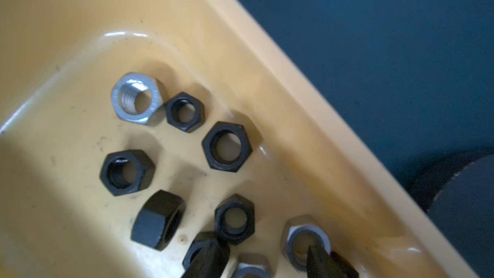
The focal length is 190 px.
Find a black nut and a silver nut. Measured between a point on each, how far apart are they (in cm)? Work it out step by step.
Black nut: at (112, 177), depth ≈ 9.6 cm
Silver nut: at (303, 233), depth ≈ 10.1 cm
Offset across the image ≈ 10.1 cm
Depth offset = 10.1 - 9.6 = 0.5 cm
Total distance = √(offset across the image² + depth offset²) = √(10.1² + 0.5²) = 10.1 cm
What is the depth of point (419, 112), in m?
0.119
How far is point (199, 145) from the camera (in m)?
0.106
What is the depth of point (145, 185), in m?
0.100
